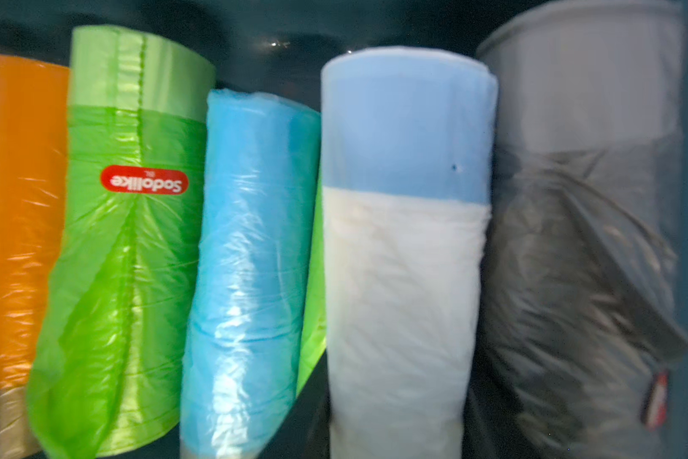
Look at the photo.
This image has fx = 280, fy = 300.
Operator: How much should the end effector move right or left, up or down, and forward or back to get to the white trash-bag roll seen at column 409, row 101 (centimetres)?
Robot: right by 0.0cm / up by 7.9cm / back by 0.2cm
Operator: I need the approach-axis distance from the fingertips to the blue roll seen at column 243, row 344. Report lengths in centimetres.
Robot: 0.7cm
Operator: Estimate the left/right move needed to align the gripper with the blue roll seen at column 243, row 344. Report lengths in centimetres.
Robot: left by 5.5cm
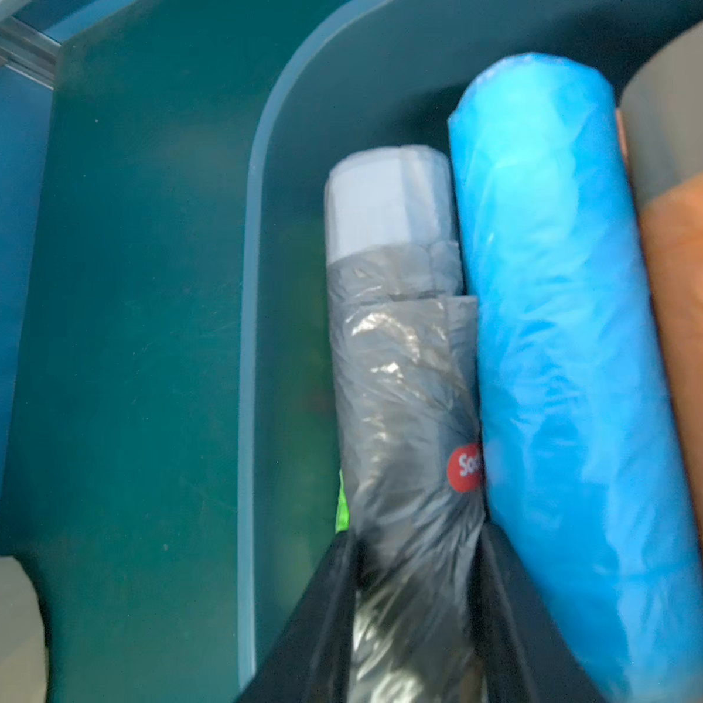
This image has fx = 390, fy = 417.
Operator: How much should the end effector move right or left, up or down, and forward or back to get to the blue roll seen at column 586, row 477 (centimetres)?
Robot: right by 2.8cm / up by 3.6cm / back by 0.9cm
